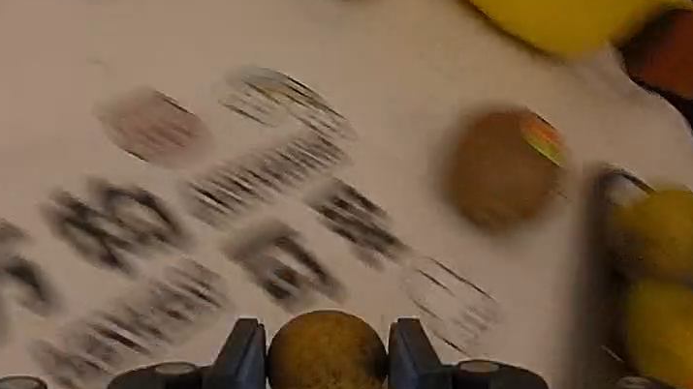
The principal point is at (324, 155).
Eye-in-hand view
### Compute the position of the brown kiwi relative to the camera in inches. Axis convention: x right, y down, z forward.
(2.8, 0.1, 11.5)

